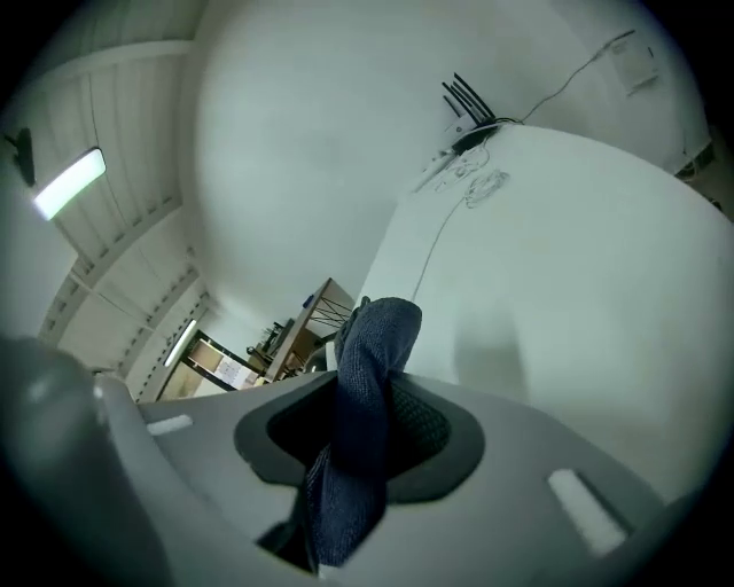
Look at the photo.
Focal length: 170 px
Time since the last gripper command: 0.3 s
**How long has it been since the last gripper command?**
0.3 seconds

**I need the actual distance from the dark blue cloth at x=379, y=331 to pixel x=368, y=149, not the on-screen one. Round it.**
approx. 0.9 metres

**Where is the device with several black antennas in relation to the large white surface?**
It is at the far edge of the white surface, next to the wall.

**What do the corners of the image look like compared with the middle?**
Much darker, nearly black

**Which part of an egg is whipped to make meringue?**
The egg white

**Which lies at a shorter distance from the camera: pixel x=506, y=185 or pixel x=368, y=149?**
pixel x=506, y=185

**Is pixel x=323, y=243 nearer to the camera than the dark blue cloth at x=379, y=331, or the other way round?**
the dark blue cloth at x=379, y=331

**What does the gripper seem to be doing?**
It seems to be holding and moving a dark blue piece of fabric.

